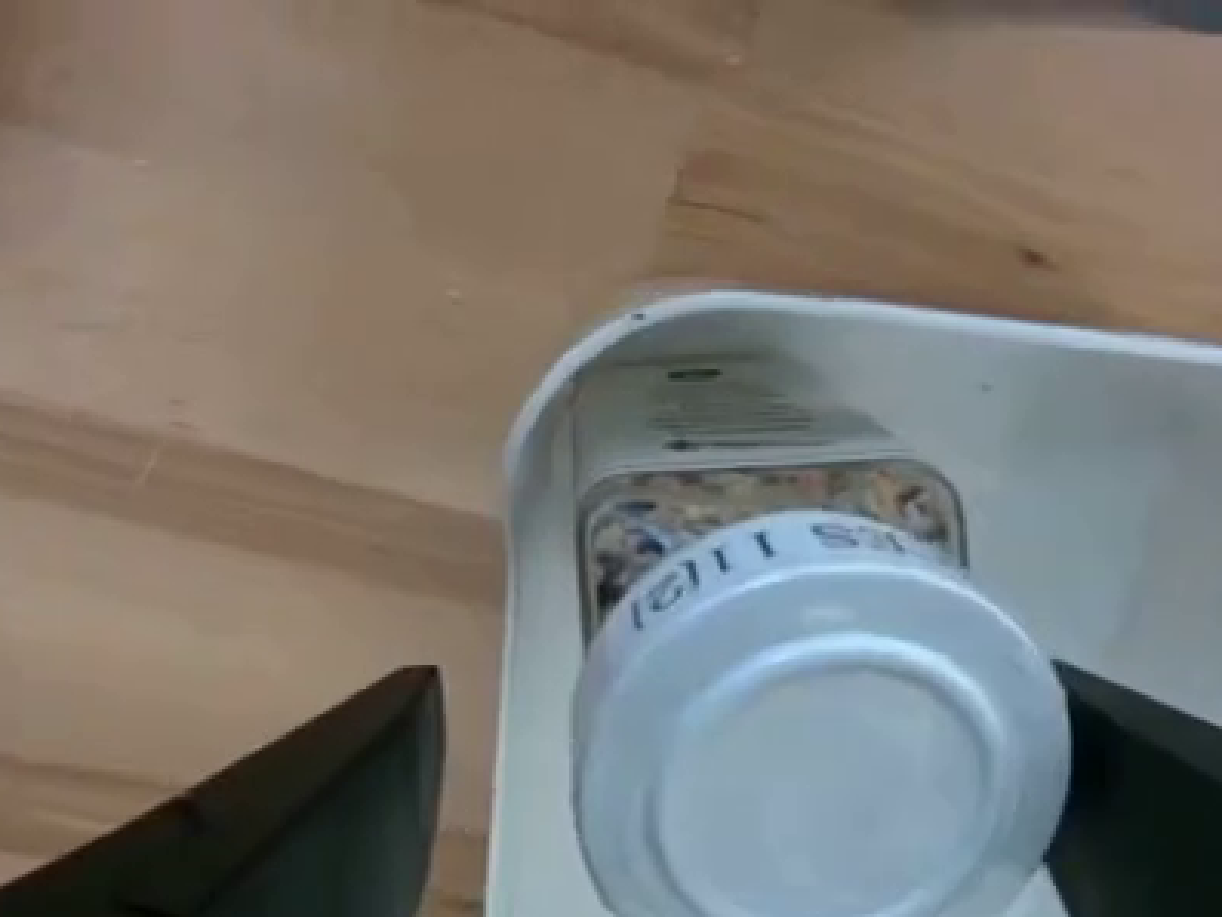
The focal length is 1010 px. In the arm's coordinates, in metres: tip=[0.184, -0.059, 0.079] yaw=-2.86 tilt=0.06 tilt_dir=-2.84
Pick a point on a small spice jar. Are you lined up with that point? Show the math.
Small spice jar: at (801, 724)
Where the gripper would land: (756, 720)
Gap right in the picture: about 0.001 m
Gap up in the picture: about 0.011 m
Picture right, in the arm's axes = (cos(yaw), sin(yaw)) = (cos(-2.86), sin(-2.86)) = (-0.961, -0.278)
Picture up, in the arm's axes = (-sin(yaw), cos(yaw)) = (0.278, -0.961)
Move = gap right * picture right + gap up * picture up = 0.001 * (-0.961, -0.278) + 0.011 * (0.278, -0.961) = (0.002, -0.011) m
Goal = tip + move = (0.184, -0.059) + (0.002, -0.011) = (0.186, -0.070) m
Length of the move = sqrt(0.002^2 + (-0.011)^2) = 0.011 m
Lined up (within 0.02 m)? 0.011 < 0.02, so yes
